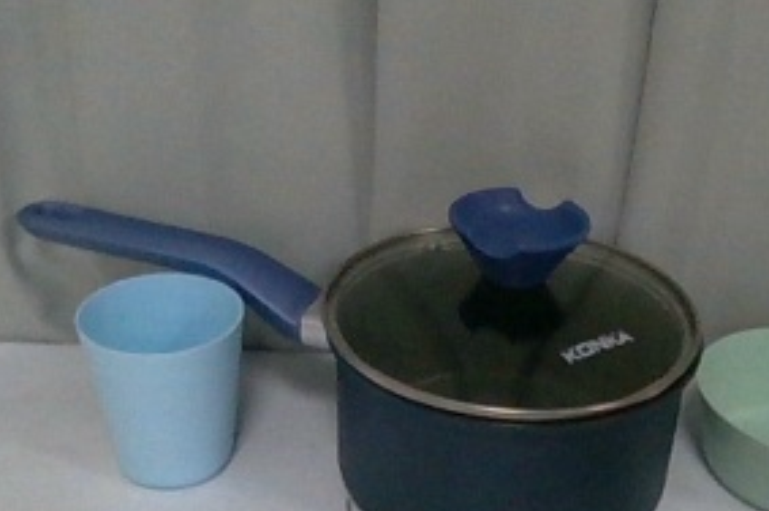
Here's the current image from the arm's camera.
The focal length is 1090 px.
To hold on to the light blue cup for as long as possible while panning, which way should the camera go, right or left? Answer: Left
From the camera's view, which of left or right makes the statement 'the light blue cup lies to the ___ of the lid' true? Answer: Left
